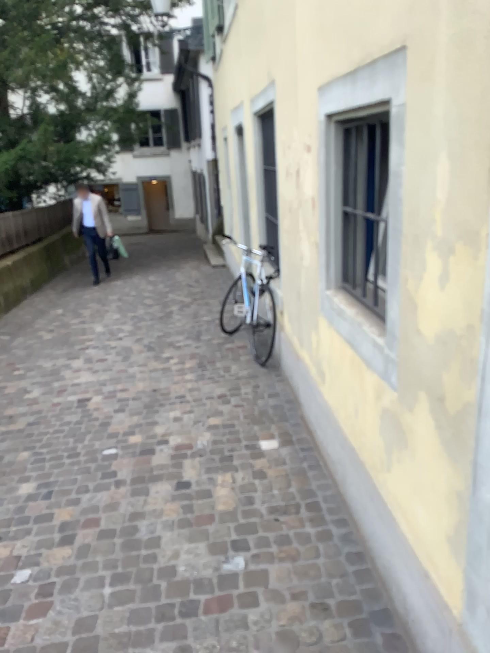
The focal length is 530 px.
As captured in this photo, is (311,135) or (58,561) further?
(311,135)

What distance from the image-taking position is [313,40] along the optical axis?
8.47 feet

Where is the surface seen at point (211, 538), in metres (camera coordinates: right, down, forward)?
(-0.14, 0.96, 2.33)

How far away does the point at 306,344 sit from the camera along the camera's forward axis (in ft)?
11.2

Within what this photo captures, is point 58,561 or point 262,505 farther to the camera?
point 262,505

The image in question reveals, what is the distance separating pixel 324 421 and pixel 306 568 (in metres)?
0.88

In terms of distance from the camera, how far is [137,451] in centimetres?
317

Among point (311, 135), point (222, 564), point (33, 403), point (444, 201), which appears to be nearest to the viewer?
point (444, 201)

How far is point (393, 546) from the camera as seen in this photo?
182 centimetres

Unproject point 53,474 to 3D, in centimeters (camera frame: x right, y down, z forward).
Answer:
(-107, 87, 299)

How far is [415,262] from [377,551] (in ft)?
3.82

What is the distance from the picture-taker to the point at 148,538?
2363mm

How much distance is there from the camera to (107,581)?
212 centimetres

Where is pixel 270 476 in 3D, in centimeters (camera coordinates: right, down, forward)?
(14, 82, 278)

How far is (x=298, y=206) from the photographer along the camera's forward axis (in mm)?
3562

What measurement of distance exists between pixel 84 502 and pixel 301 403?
1.53m

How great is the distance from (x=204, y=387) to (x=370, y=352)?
7.31 ft

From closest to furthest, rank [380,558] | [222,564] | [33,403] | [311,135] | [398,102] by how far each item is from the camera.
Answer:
[398,102], [380,558], [222,564], [311,135], [33,403]

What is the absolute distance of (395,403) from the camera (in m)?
1.74

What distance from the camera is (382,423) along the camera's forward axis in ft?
6.22

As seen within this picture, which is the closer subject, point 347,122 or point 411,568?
point 411,568

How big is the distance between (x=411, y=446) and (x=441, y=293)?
56cm

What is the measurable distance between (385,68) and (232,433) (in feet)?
7.41
